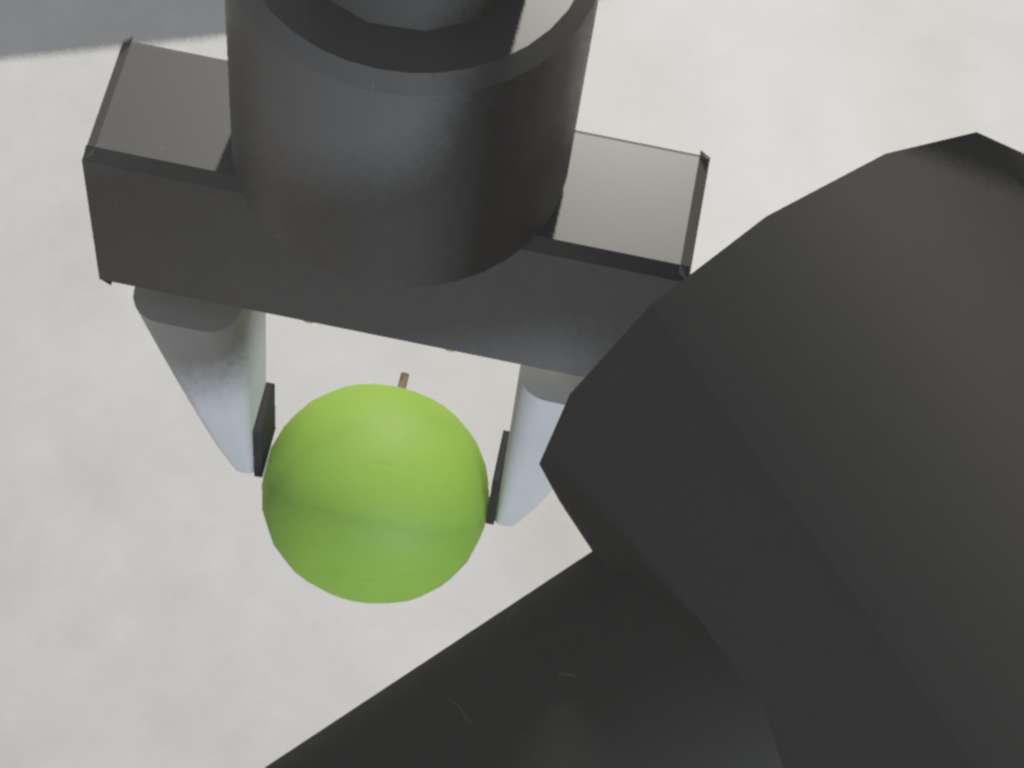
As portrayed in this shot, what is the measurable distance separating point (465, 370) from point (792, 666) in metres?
0.678

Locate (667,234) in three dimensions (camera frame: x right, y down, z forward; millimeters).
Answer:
(33, -32, 482)

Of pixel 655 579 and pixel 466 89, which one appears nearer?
pixel 655 579

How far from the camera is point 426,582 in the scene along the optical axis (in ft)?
1.989

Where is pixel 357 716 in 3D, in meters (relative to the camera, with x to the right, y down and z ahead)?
(-0.028, 0.061, 0.410)

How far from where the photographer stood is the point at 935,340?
13.80 inches

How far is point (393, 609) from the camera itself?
0.974 m

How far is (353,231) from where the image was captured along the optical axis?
0.451m

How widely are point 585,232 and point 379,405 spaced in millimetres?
136

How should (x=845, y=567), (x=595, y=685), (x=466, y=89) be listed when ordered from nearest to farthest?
(x=845, y=567) < (x=595, y=685) < (x=466, y=89)

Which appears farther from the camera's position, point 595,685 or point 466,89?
point 466,89

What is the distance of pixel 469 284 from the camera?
0.496m

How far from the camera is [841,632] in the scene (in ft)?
1.131

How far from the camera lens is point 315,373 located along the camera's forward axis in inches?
40.26

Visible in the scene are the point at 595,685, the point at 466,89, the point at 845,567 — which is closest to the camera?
the point at 845,567

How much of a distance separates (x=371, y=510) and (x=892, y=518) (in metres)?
0.264

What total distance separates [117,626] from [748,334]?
65.6cm

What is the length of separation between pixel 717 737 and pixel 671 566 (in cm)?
2.9

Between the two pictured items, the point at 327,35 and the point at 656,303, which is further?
the point at 327,35

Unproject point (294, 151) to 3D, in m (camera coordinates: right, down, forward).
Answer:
(-0.042, -0.045, 0.437)

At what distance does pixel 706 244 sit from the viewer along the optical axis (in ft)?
3.459

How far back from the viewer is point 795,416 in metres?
0.351

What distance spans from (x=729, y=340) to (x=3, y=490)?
0.691m
